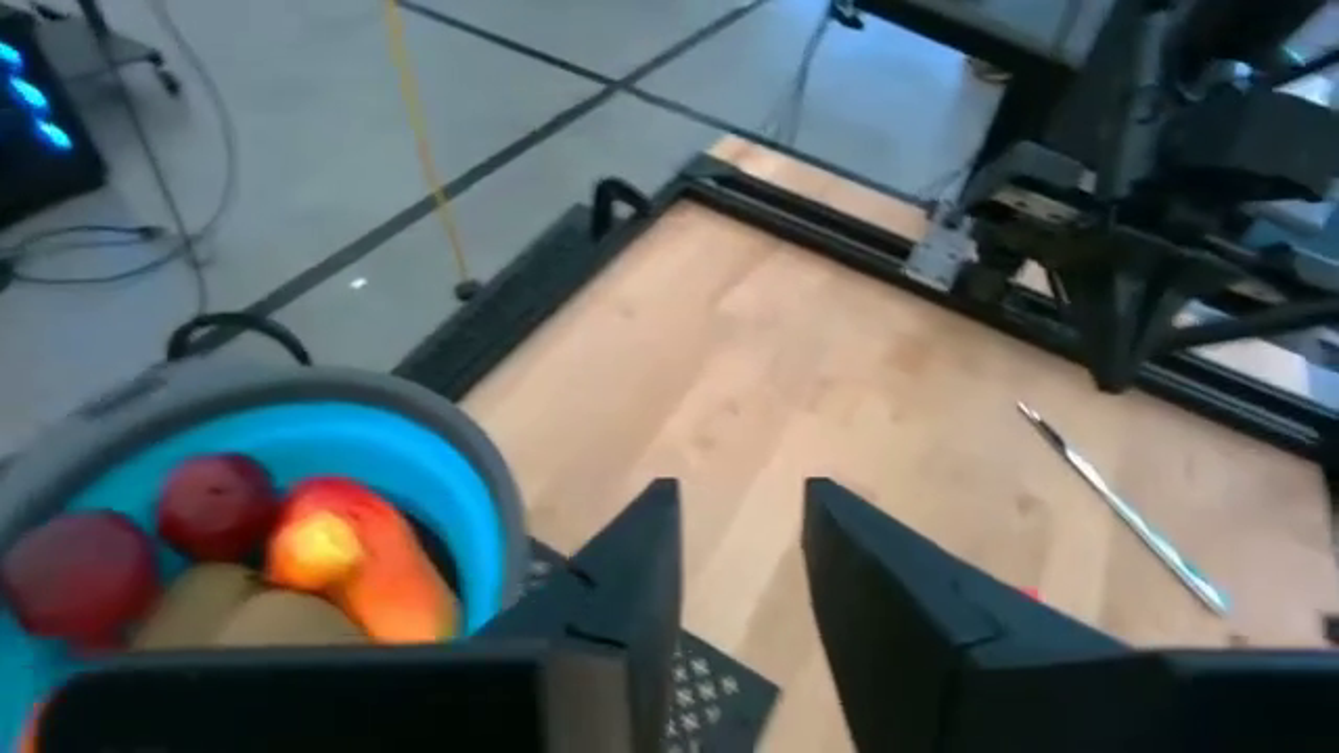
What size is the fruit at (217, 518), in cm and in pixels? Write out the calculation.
True size ~ 4.4 cm
Edge pixels: (217, 454), (217, 561)
Apparent size = 561 - 454 = 107 px
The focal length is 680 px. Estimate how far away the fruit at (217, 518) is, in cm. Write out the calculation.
Distance = focal length * true size / apparent size = 680 * 4.4 / 107 = 28.0 cm
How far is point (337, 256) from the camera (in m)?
1.973
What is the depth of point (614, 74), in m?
2.959
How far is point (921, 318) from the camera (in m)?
0.738
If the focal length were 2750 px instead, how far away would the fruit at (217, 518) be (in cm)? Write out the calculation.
Distance = focal length * true size / apparent size = 2750 * 4.4 / 107 = 113.1 cm
